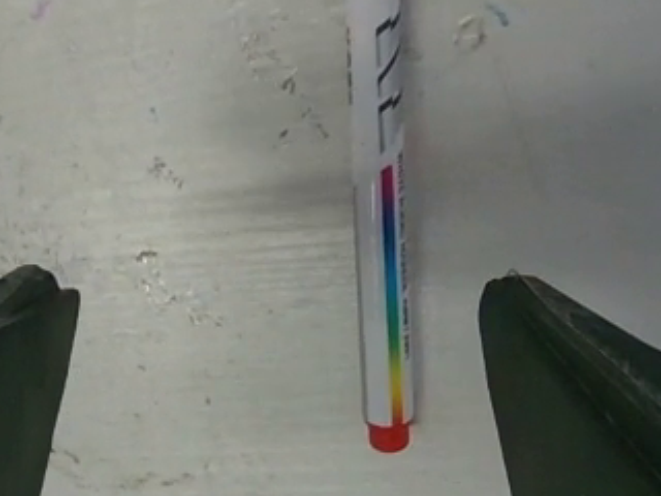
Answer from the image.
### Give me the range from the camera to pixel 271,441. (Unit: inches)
8.3

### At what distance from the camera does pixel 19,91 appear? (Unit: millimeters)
191

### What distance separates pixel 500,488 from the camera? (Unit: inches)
8.0

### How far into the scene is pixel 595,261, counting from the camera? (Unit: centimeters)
18.0

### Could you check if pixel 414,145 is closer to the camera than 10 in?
yes

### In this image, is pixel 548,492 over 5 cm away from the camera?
yes

